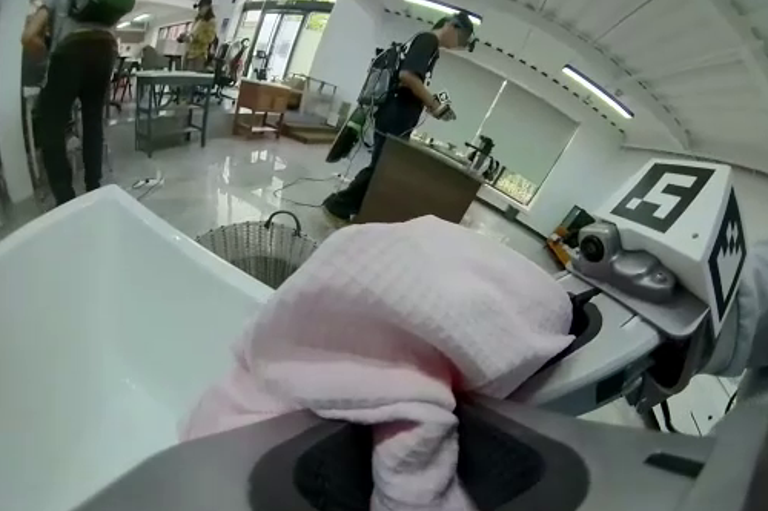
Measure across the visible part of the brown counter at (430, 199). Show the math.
Actual size: about 46.4 cm
Edges: (372, 175), (464, 213)
Size in the image = sqrt((464 - 372)^2 + (213 - 175)^2) = 100 px
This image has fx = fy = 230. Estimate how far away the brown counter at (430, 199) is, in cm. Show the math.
Distance = focal length * actual size / size in the image = 230 * 46.4 / 100 = 106.7 cm
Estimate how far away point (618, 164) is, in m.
3.651
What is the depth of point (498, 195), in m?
4.731
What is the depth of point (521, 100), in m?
3.689
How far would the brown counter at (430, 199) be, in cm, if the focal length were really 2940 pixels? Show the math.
Distance = focal length * actual size / size in the image = 2940 * 46.4 / 100 = 1364.2 cm
